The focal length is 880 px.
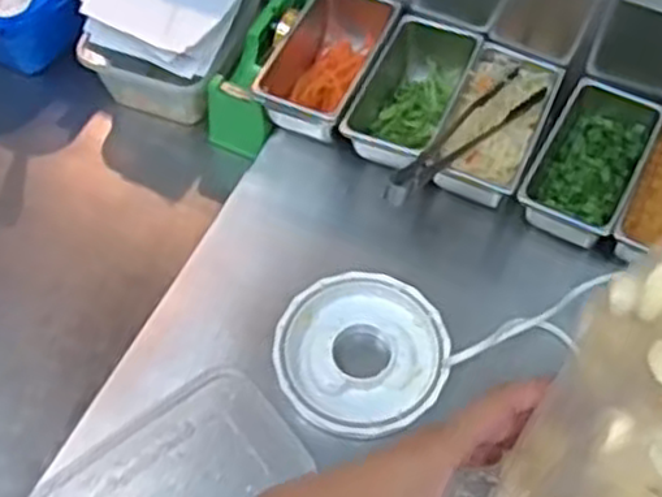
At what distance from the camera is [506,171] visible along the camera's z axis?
2.203ft

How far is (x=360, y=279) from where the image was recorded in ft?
2.165

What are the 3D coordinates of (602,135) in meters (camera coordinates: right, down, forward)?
(0.222, -0.092, 0.713)

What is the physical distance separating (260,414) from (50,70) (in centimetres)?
42.2

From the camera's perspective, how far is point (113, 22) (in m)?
0.733

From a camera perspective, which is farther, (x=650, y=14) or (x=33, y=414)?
(x=650, y=14)

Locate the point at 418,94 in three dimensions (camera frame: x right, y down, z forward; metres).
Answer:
(0.074, -0.131, 0.746)

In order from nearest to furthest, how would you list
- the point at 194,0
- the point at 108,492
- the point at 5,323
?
the point at 108,492 → the point at 5,323 → the point at 194,0

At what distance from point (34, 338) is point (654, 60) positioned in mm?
538

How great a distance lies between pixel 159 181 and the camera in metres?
0.789

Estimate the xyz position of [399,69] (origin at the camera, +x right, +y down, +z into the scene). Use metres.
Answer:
(0.059, -0.154, 0.759)

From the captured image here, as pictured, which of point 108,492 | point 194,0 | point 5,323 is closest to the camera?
point 108,492

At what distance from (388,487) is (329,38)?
1.610 ft

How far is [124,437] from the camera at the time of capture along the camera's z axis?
2.027 ft

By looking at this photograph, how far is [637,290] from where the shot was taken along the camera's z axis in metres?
0.330

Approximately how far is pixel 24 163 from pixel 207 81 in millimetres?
178

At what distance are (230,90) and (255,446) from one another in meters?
0.299

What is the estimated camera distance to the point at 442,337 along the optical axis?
634 millimetres

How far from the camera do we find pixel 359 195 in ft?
2.396

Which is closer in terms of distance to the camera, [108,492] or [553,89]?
[108,492]

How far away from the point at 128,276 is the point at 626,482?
0.481 meters

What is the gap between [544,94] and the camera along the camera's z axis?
70.2 centimetres

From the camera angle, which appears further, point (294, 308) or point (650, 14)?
point (650, 14)
